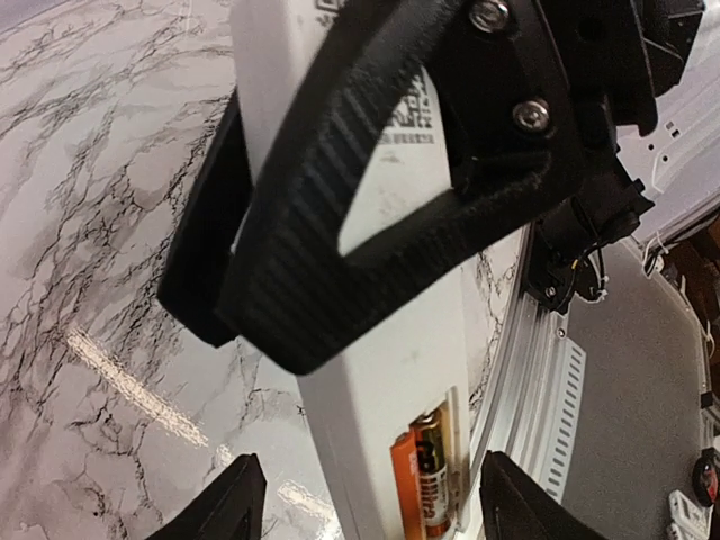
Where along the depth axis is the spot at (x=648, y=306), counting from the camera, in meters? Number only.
0.504
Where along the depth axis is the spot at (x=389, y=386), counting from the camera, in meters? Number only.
0.066
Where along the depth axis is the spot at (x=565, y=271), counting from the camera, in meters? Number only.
0.408
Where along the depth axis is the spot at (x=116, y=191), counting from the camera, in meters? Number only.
0.252
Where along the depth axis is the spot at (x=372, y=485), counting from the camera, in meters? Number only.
0.067
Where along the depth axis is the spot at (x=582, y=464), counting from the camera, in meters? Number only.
0.311
